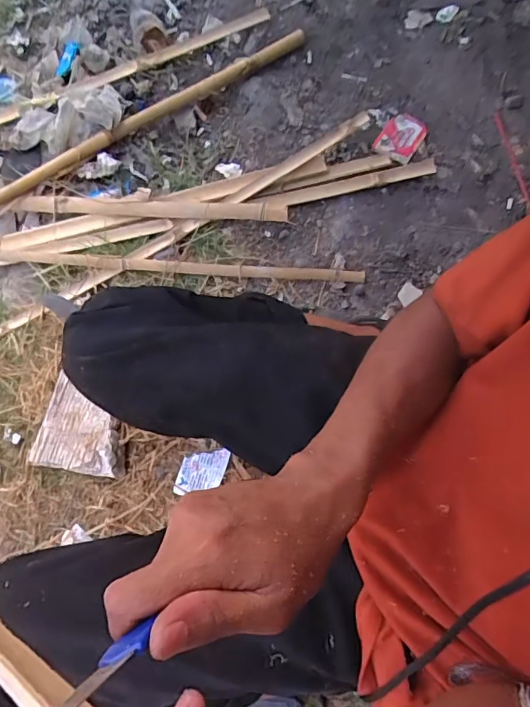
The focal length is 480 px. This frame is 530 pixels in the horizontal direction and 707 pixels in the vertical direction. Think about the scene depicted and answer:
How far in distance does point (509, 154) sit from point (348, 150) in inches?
12.41

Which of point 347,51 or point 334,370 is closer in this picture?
point 334,370

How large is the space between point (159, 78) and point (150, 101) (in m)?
0.06

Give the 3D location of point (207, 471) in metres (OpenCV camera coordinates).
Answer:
(-0.093, 0.192, 0.784)

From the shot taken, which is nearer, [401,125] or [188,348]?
[188,348]

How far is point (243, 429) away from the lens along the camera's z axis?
502 millimetres

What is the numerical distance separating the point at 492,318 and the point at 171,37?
3.507 ft

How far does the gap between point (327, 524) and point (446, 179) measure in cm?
83.9

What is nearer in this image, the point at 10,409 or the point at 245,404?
the point at 245,404

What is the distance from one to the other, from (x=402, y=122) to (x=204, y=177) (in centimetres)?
40.2

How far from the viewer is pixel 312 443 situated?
307mm

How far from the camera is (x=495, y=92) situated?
0.94 m

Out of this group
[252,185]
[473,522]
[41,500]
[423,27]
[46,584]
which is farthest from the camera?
[423,27]

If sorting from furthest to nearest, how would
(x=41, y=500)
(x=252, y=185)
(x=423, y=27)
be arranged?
1. (x=423, y=27)
2. (x=252, y=185)
3. (x=41, y=500)

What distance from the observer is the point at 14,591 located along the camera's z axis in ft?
1.38

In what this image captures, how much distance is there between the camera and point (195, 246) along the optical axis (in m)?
0.89

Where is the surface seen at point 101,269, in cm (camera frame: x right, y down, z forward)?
(-30.2, -15.4, 88.5)

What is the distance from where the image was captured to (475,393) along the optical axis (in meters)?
0.36

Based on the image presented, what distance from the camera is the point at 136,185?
95.3 centimetres

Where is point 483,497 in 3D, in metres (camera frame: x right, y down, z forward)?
(0.160, 0.105, 0.352)

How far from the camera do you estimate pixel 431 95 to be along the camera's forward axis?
949mm

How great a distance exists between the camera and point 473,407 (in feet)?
1.18

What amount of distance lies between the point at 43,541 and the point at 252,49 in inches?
40.18
